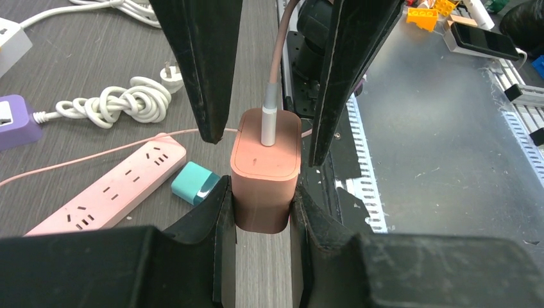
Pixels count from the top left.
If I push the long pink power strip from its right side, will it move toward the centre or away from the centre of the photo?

Away from the centre.

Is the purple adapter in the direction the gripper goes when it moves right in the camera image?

No.

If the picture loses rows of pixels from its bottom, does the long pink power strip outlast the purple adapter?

No.

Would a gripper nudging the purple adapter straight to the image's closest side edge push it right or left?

Left.

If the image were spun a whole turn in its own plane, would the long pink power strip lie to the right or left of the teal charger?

Left.

